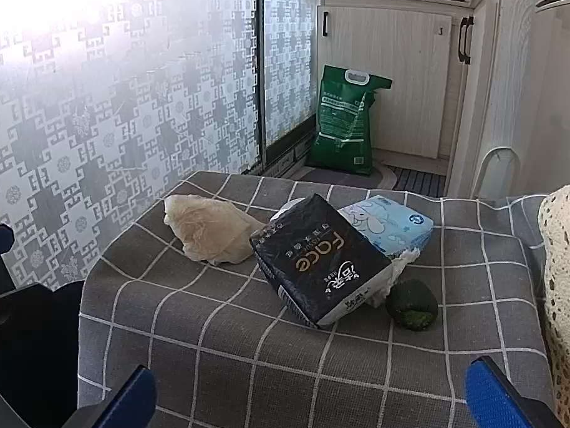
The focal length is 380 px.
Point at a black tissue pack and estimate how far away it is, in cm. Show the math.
Location: (318, 262)
Edges: (282, 295), (351, 226)
Size in pixels = √((351 − 282)² + (295 − 226)²) = 98 px
Real size ≈ 5.6 cm
Depth = focal length × real size / size in pixels = 380 × 5.6 / 98 = 21.7 cm
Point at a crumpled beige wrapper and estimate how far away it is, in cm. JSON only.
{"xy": [212, 231], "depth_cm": 26.4}
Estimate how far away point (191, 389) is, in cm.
18.9
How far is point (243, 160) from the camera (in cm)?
112.7
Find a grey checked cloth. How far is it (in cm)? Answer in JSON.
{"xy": [312, 380], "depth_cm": 17.4}
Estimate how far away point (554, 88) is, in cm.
30.2
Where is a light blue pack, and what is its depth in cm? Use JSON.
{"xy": [393, 221], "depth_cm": 26.6}
